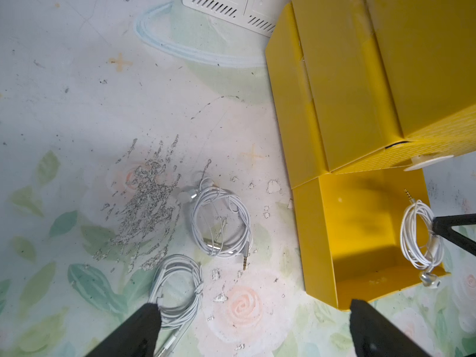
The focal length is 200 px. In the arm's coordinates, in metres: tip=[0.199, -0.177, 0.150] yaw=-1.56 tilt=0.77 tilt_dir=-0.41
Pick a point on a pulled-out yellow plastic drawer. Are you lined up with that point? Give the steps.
Pulled-out yellow plastic drawer: pixel (350, 207)
Where the gripper would land if it went straight down: (207, 266)
Error right in the image ≈ 0.209 m
Error up in the image ≈ 0.072 m
Image right, in the arm's axes = (cos(yaw), sin(yaw)) = (cos(-1.56), sin(-1.56)) = (0.011, -1.000)
Image up, in the arm's axes = (-sin(yaw), cos(yaw)) = (1.000, 0.011)
Move = error right × image right + error up × image up = 0.209 × (0.011, -1.000) + 0.072 × (1.000, 0.011) = (0.074, -0.208) m
Goal = tip + move = (0.199, -0.177) + (0.074, -0.208) = (0.273, -0.385) m
Length of the move = √(0.074² + (-0.208)²) = 0.221 m
Lined up (within 0.02 m)? 0.221 ≥ 0.02, so no
